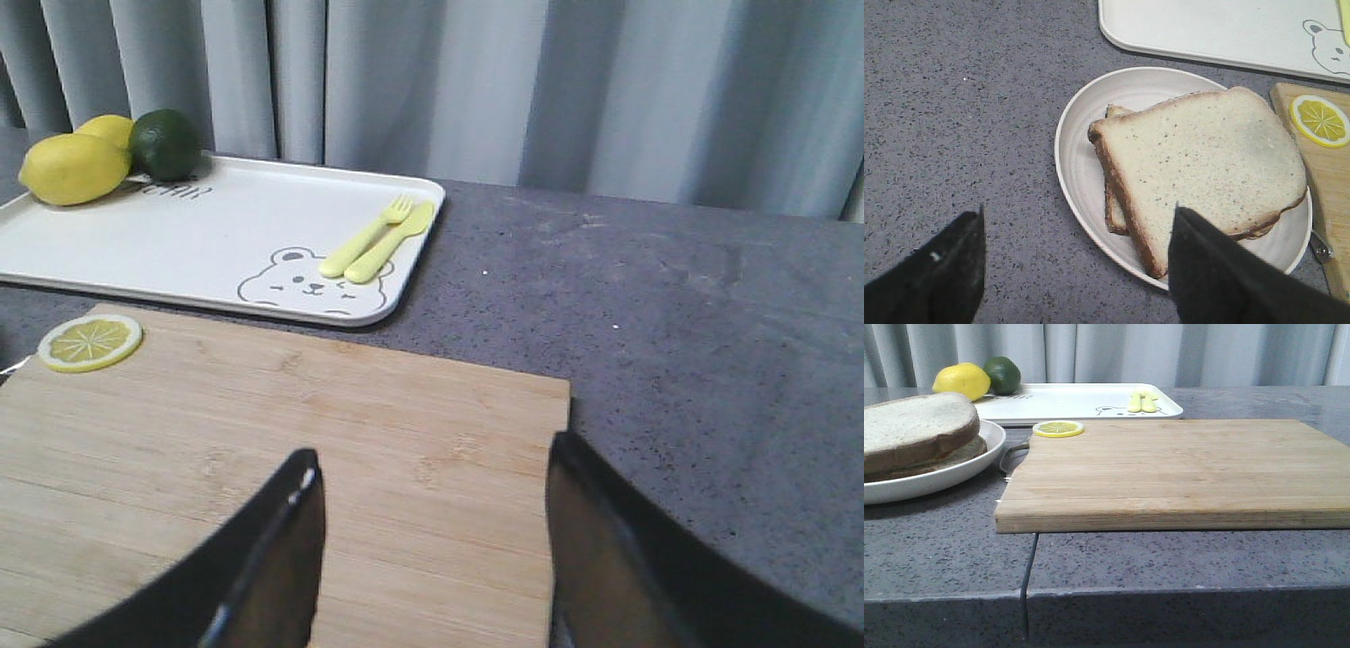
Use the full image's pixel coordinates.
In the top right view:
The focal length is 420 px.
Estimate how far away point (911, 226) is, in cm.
27.2
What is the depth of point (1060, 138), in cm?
30.6
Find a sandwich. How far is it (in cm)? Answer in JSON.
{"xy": [1191, 174], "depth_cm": 28.8}
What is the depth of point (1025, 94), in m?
0.36
